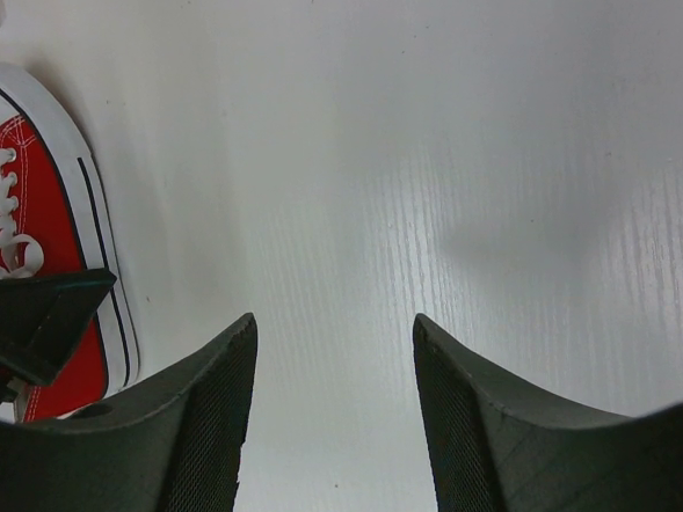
How far into the scene is point (619, 344), counting from the camera? Answer in a sentence.

Point (619, 344) is at a depth of 17.8cm.

Measure the straight-line distance from point (124, 180) to point (233, 485). Answer in a sentence.

distance from point (124, 180) to point (233, 485) is roughly 25.6cm

Which is the far one, point (271, 350) or point (353, 169)? Answer in a sentence.

For point (271, 350) versus point (353, 169), the deeper object is point (271, 350).

Which one is farther, camera-wise: point (233, 485) or point (415, 424)? Answer in a sentence.

Measured from the camera, the farther of point (233, 485) and point (415, 424) is point (415, 424).

